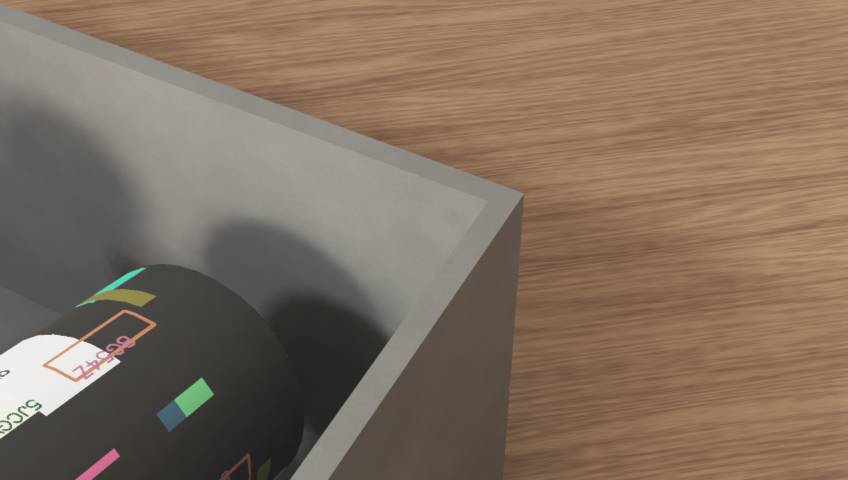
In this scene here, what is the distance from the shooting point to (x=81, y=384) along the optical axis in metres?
0.296

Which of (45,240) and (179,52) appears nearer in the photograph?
(45,240)

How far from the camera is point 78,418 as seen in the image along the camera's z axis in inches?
11.33

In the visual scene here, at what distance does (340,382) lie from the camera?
16.76 inches

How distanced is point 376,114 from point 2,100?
0.230 m

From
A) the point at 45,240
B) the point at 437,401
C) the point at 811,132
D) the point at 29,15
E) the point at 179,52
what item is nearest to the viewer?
the point at 437,401

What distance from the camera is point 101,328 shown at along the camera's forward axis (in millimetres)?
316

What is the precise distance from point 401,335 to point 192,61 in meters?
0.390

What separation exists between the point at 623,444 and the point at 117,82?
24.2 centimetres

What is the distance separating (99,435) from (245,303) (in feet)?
0.218

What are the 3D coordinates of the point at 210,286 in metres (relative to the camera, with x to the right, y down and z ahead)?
(-0.063, 0.014, 0.339)

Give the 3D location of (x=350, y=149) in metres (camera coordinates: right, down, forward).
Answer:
(-0.021, -0.026, 0.333)

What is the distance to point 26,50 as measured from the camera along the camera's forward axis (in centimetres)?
38.2

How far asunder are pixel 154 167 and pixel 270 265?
0.169 feet

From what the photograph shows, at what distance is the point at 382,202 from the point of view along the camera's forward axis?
0.342m

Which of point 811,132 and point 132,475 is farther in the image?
point 811,132

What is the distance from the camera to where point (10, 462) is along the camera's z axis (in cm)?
27.1

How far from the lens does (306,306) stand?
0.402 m

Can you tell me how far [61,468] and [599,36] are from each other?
0.448 m

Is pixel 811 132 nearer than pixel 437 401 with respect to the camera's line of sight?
No

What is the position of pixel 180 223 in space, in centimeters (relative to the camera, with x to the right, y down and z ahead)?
(-8.6, -0.6, 40.7)

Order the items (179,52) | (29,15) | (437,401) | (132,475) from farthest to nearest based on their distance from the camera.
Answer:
(179,52)
(29,15)
(437,401)
(132,475)

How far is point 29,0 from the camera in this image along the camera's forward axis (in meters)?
0.676
